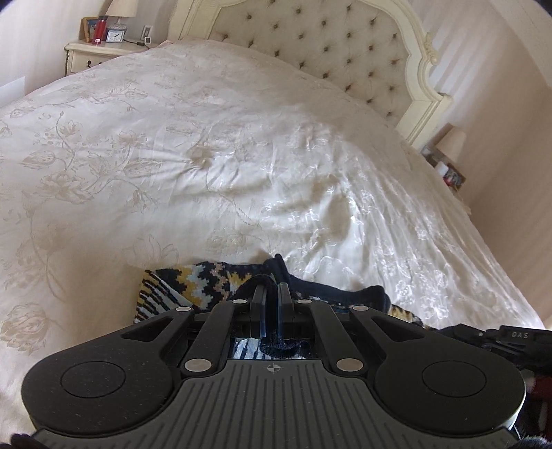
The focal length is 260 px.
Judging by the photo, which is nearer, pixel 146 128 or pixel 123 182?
pixel 123 182

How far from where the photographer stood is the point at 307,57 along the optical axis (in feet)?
3.951

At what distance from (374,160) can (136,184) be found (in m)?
0.832

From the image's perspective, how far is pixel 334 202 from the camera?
507mm

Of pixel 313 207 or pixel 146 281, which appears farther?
pixel 313 207

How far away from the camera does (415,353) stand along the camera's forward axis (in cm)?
5.9

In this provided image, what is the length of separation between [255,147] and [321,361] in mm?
520

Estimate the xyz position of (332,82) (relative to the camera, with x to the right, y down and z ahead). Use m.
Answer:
(0.346, -0.860, 1.295)

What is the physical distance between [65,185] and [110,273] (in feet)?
0.495

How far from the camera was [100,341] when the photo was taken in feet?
0.200

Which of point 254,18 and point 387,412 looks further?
point 254,18

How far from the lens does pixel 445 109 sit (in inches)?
51.92

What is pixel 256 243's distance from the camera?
342mm

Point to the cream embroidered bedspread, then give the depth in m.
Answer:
(241,155), 0.482 m

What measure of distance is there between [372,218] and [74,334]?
559mm

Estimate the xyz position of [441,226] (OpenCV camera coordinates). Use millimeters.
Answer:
(590, -11, 755)

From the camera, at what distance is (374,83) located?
127.3 centimetres

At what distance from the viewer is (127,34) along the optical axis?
104.6 centimetres
